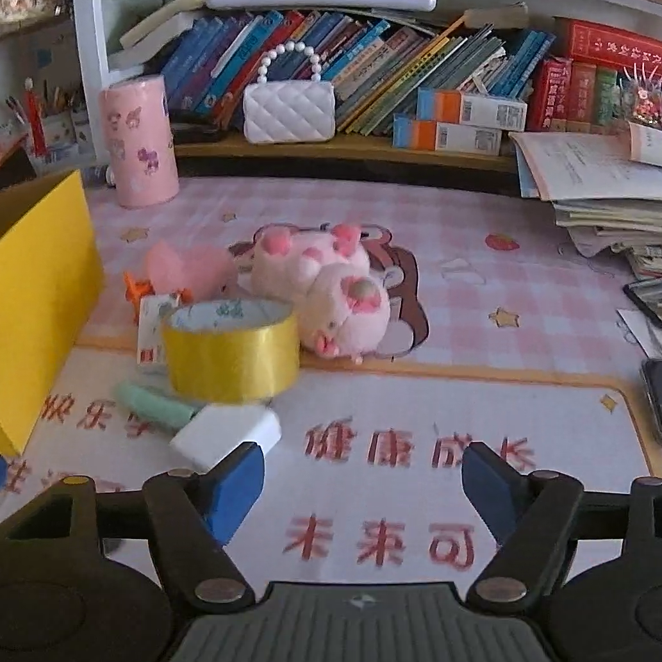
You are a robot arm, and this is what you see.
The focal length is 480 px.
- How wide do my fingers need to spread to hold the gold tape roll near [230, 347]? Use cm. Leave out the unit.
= 8.3
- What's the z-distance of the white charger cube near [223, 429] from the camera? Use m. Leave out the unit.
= 0.252
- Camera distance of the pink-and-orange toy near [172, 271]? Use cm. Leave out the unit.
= 33.9
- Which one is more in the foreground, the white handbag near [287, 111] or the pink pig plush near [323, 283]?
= pink pig plush
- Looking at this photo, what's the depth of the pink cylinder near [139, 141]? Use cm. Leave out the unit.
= 50.2
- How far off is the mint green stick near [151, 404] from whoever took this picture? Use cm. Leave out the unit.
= 27.1
